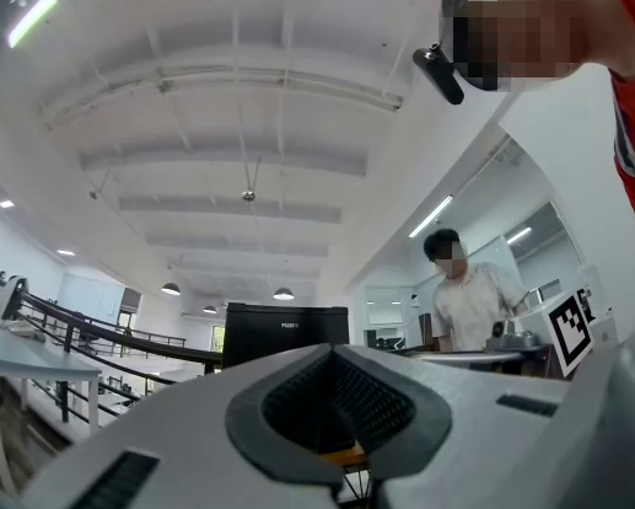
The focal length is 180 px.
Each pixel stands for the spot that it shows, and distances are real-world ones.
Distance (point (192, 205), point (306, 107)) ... 317cm.
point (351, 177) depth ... 288cm.
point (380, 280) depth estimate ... 434cm.
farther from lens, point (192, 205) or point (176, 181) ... Point (192, 205).
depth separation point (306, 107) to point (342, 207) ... 189cm.
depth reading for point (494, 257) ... 227cm.
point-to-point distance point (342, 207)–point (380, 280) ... 200cm.
